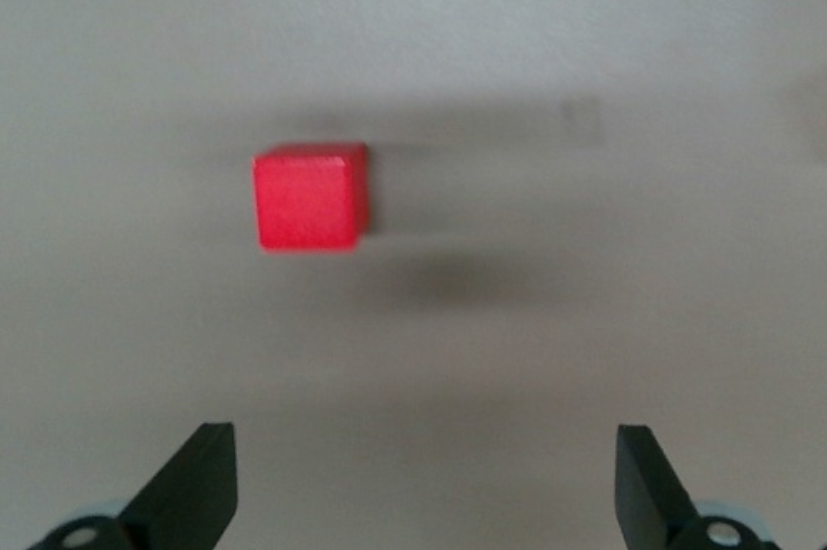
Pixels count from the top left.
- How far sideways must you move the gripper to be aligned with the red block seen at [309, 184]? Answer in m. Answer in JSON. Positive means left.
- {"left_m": 0.070}
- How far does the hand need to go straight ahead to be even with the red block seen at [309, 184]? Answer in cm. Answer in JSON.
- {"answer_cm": 16.7}
